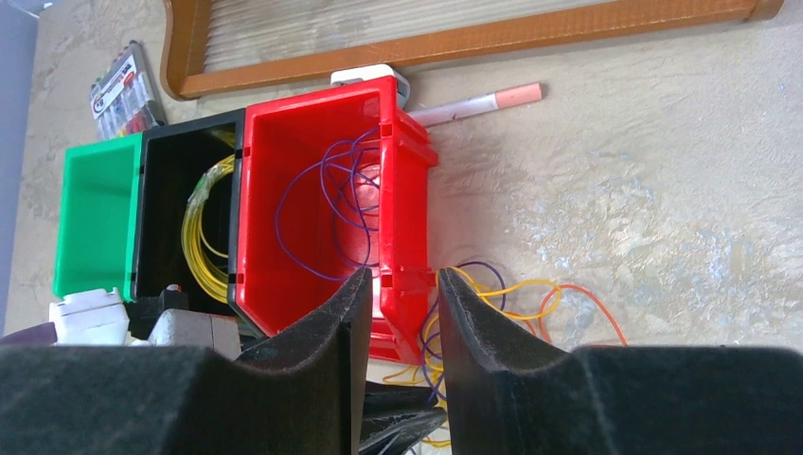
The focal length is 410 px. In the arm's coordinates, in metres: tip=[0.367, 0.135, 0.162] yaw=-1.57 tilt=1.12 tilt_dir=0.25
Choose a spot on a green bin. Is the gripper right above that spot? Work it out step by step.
Green bin: at (101, 165)
Going straight down, the gripper lands at: (505, 287)
Offset right in the image ≈ -0.375 m
Offset up in the image ≈ 0.123 m
Image right, in the arm's axes = (cos(yaw), sin(yaw)) = (cos(-1.57), sin(-1.57)) = (0.001, -1.000)
Image up, in the arm's axes = (-sin(yaw), cos(yaw)) = (1.000, 0.001)
Move = offset right × image right + offset up × image up = -0.375 × (0.001, -1.000) + 0.123 × (1.000, 0.001) = (0.123, 0.375) m
New position = tip + move = (0.367, 0.135) + (0.123, 0.375) = (0.490, 0.510) m
Distance to move = √(0.123² + 0.375²) = 0.395 m
Lined up (within 0.02 m)? 0.395 ≥ 0.02, so no
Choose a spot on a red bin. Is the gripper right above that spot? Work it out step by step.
Red bin: at (299, 123)
Going straight down, the gripper lands at: (505, 287)
Offset right in the image ≈ -0.127 m
Offset up in the image ≈ 0.117 m
Image right, in the arm's axes = (cos(yaw), sin(yaw)) = (cos(-1.57), sin(-1.57)) = (0.001, -1.000)
Image up, in the arm's axes = (-sin(yaw), cos(yaw)) = (1.000, 0.001)
Move = offset right × image right + offset up × image up = -0.127 × (0.001, -1.000) + 0.117 × (1.000, 0.001) = (0.117, 0.127) m
New position = tip + move = (0.367, 0.135) + (0.117, 0.127) = (0.484, 0.262) m
Distance to move = √(0.117² + 0.127²) = 0.173 m
Lined up (within 0.02 m)? 0.173 ≥ 0.02, so no
